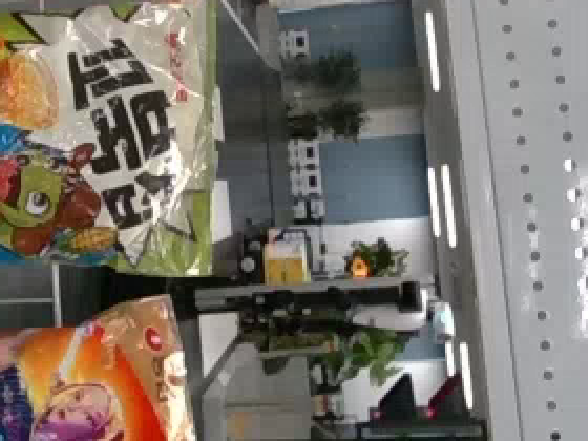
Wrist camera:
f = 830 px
**Question:** Which is closer to the camera if you compare the spot at pixel 498,78 and the spot at pixel 282,30?
[a] the spot at pixel 498,78
[b] the spot at pixel 282,30
**Answer:** [a]

**Question:** Which is closer to the camera if you compare the spot at pixel 416,139 and the spot at pixel 13,421?
[a] the spot at pixel 416,139
[b] the spot at pixel 13,421
**Answer:** [b]

**Question:** how far is it the spot at pixel 139,347 to the spot at pixel 498,78
[a] 0.853 metres
[b] 0.140 metres
[c] 0.467 metres
[d] 0.255 metres
**Answer:** [d]

**Question:** The spot at pixel 198,250 — depth?
[a] 0.159 metres
[b] 0.503 metres
[c] 0.283 metres
[d] 0.897 metres
**Answer:** [b]

**Question:** Distance, the spot at pixel 416,139 to the spot at pixel 116,76?
[a] 2.155 metres
[b] 7.649 metres
[c] 1.144 metres
[d] 4.060 metres
**Answer:** [b]

**Question:** Could you tell me how far apart the spot at pixel 198,250 and the spot at pixel 282,30 really are?
[a] 14.640 metres
[b] 2.200 metres
[c] 7.783 metres
[d] 4.138 metres
**Answer:** [c]

